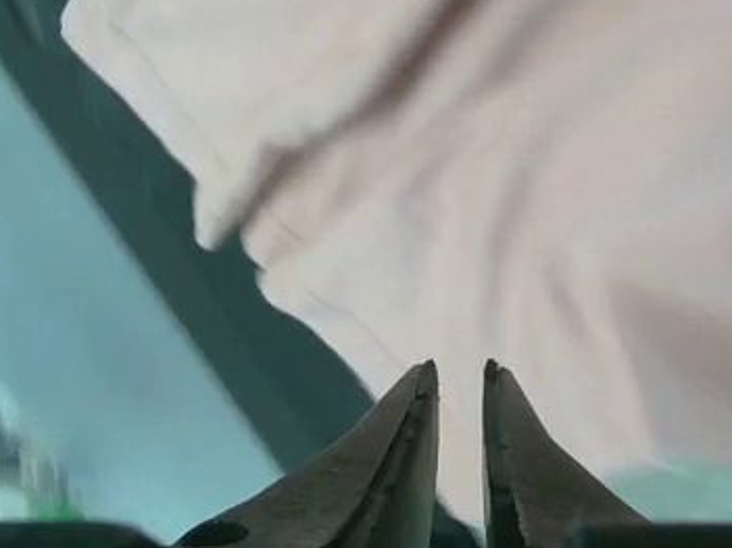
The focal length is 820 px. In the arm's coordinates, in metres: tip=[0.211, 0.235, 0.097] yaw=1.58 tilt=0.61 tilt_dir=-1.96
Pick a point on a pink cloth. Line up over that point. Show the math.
Pink cloth: pixel (701, 105)
Going straight down, the gripper lands at: (649, 187)
Offset right in the picture ≈ 0.010 m
Offset up in the picture ≈ 0.025 m
Picture right, in the arm's axes = (cos(yaw), sin(yaw)) = (cos(1.58), sin(1.58)) = (-0.009, 1.000)
Picture up, in the arm's axes = (-sin(yaw), cos(yaw)) = (-1.000, -0.009)
Move = offset right × picture right + offset up × picture up = 0.010 × (-0.009, 1.000) + 0.025 × (-1.000, -0.009) = (-0.025, 0.010) m
Target = tip + move = (0.211, 0.235) + (-0.025, 0.010) = (0.186, 0.245) m
Distance to move = √((-0.025)² + 0.010²) = 0.027 m
Lined up to begin with (within 0.02 m)? 0.027 ≥ 0.02, so no
